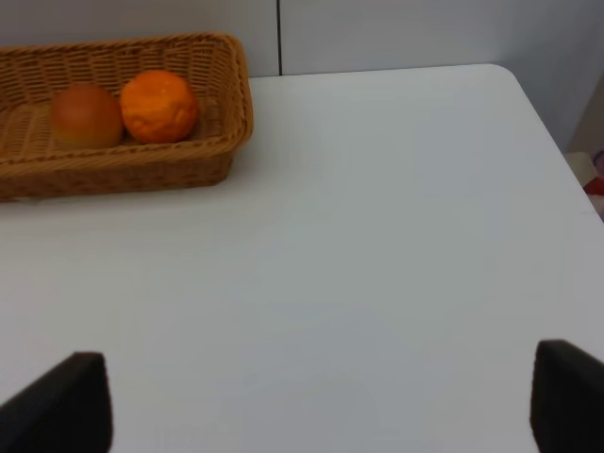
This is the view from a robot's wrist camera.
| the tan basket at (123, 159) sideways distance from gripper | Left: 15 centimeters |
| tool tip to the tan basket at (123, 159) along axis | 35 centimeters |
